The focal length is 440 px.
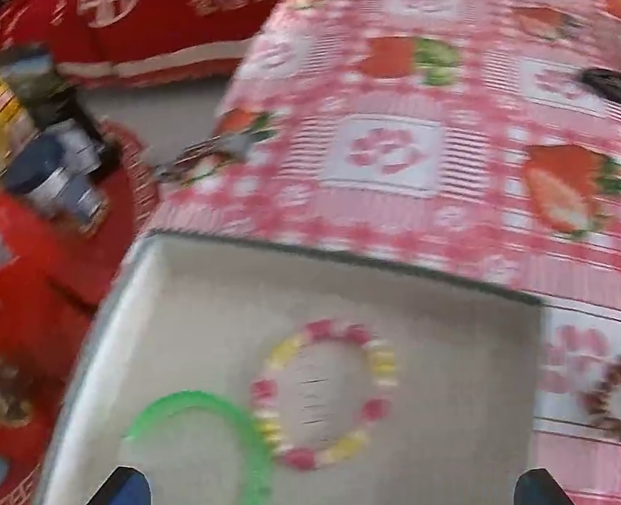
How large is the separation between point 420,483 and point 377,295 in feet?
0.307

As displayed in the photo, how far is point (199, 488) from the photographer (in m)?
0.182

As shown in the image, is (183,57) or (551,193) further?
(183,57)

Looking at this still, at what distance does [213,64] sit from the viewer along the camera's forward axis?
3.899 feet

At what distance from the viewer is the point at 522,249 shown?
0.762ft

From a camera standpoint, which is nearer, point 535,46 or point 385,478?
point 385,478

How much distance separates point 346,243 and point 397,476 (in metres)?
0.131

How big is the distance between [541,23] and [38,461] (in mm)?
734

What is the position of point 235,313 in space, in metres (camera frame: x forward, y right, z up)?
(0.233, -0.040, -0.032)

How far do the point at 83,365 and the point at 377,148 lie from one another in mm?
222

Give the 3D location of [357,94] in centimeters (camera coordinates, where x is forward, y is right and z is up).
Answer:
(32.6, 3.5, 12.4)

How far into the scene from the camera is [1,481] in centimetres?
39.7

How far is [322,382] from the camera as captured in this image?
20.2 cm

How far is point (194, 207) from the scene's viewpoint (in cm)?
29.3

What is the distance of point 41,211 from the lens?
0.495 metres

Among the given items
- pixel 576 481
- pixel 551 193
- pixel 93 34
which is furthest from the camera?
pixel 93 34

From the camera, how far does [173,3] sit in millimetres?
1039

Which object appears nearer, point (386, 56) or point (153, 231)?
point (153, 231)

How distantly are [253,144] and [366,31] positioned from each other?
0.571ft

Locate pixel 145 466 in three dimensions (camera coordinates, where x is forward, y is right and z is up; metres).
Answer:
(0.191, -0.085, -0.103)

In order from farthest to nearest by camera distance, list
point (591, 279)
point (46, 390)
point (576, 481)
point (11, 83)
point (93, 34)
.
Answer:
1. point (93, 34)
2. point (11, 83)
3. point (46, 390)
4. point (591, 279)
5. point (576, 481)

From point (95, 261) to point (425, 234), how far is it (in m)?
0.415

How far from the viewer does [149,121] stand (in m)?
1.234
